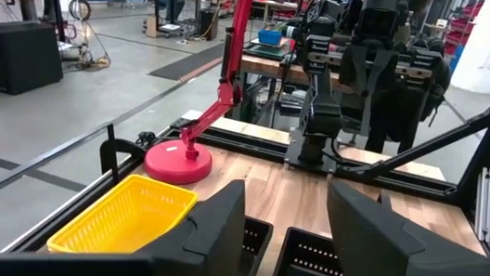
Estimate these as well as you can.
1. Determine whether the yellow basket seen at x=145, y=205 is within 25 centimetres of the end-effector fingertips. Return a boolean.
false
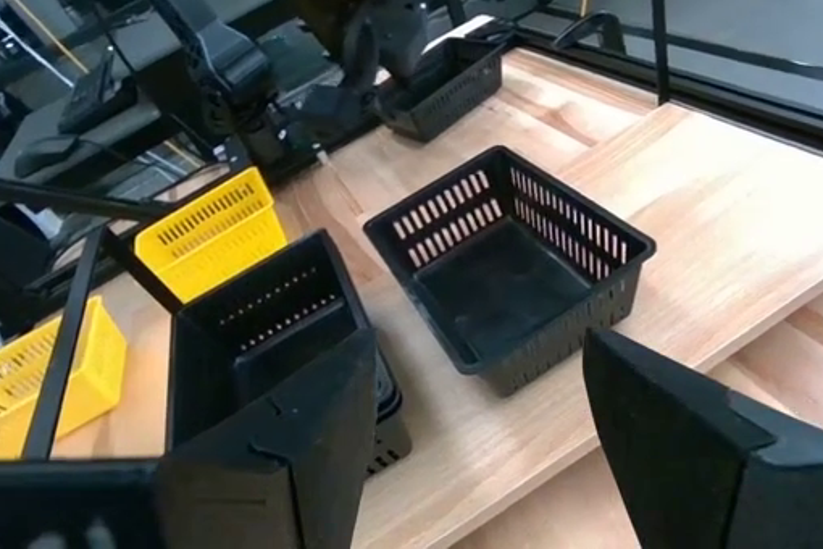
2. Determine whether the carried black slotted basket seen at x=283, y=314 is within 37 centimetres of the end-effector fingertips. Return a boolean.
true
